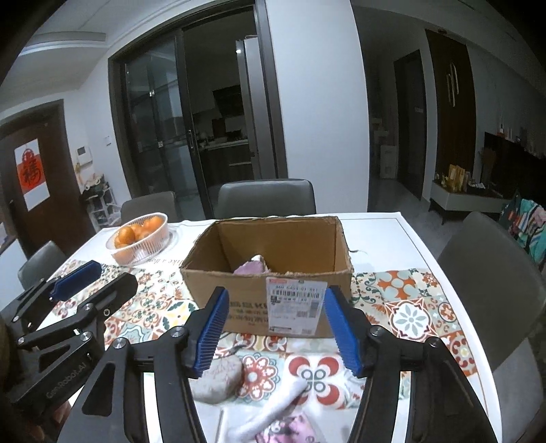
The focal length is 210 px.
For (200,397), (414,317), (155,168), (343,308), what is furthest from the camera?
(155,168)

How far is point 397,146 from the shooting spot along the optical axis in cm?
285.4

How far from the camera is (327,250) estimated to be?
0.384 metres

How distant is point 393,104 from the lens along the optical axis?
100.54 inches

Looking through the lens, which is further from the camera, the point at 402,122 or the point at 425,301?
the point at 402,122

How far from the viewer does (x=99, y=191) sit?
1.544m

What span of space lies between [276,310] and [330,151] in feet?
4.227

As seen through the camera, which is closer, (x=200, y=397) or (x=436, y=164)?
(x=200, y=397)

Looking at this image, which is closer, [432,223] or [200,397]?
[200,397]

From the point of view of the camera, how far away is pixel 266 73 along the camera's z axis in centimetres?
109.4

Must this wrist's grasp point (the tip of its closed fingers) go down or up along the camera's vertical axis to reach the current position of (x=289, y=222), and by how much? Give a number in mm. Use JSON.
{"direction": "up", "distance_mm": 58}

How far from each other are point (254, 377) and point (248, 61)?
1811 mm

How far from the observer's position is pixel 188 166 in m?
1.643

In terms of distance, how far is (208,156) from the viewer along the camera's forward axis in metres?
3.324

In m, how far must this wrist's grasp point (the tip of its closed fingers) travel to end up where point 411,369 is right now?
0.090

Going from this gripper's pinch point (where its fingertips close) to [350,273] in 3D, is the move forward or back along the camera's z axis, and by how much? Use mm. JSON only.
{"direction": "forward", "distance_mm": 100}

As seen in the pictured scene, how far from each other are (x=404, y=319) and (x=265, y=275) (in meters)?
0.273

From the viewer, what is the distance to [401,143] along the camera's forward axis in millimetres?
2740

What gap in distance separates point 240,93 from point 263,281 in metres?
3.626

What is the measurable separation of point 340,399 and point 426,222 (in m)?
2.321

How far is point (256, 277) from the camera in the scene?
0.815 ft

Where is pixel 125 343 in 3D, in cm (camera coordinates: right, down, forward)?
(-6.5, 4.7, 6.4)

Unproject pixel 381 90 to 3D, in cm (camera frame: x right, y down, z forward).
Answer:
(172.7, -236.5, 253.0)

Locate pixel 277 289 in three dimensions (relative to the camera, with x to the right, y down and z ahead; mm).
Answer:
(2, 68, 255)

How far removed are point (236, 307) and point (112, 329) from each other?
0.341 metres

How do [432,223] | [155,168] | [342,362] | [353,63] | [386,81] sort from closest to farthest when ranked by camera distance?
[342,362], [353,63], [155,168], [432,223], [386,81]

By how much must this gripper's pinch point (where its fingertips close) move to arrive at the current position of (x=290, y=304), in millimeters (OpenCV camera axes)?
(19, 56, 138)
